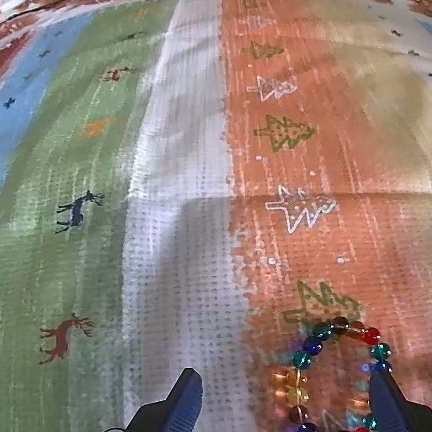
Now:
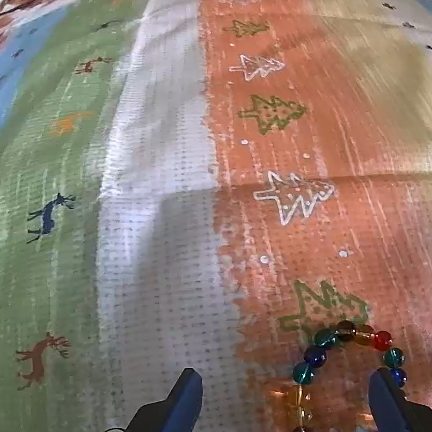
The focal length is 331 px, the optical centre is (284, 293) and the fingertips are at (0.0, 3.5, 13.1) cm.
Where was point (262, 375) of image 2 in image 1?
[265, 359]
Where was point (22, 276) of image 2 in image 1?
[50, 261]
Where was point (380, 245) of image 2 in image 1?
[374, 254]
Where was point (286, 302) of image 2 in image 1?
[289, 299]
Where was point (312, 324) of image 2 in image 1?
[310, 318]
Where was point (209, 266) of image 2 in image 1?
[224, 264]
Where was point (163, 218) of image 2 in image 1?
[184, 220]
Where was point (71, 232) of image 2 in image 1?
[100, 226]
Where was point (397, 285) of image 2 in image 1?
[387, 289]
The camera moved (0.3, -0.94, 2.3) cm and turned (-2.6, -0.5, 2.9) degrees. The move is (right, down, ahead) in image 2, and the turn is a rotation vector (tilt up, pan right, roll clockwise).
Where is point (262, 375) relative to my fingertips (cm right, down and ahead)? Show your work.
Match in image 1: (265, 359)
Lens distortion: small
Corrected for the turn = (265, 359) rotated by (2.6, 0.5, -2.9) degrees = (271, 344)
Disparity in y = 344 − 375 = -31 px
Pixels from centre = 344 − 293 = 51 px
Depth = (focal length × move down − pixels from centre × move ahead) ÷ disparity = (331 × (-0.94) − 51 × 2.3) ÷ (-31) = (-311.14 − 117.3) ÷ (-31) = -428.44 ÷ (-31) = 13.8 cm
Right of the camera = (x − centre x) × depth ÷ focal length = (262 − 284) × 13.8 ÷ 331 = -0.9 cm
Down from the camera = (y − centre y) × depth ÷ focal length = (375 − 293) × 13.8 ÷ 331 = 3.4 cm
Offset = (right, down, depth) − fingertips = (-0.9, 3.4, 13.8) − (0.0, 3.5, 13.1) = (-0.9, -0.1, 0.7) cm
Would closing now pinch that exact spot? maybe
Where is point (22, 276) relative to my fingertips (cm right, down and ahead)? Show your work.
Match in image 1: (50, 261)
Lens distortion: too large to triangulate
Depth ≈ 13.5 cm
Right of the camera ≈ -14.0 cm
Down from the camera ≈ -0.9 cm
Offset = (right, down, depth) − fingertips = (-14.0, -0.9, 13.5) − (0.0, 3.5, 13.1) = (-14.0, -4.4, 0.4) cm
Would closing now pinch that exact spot? no
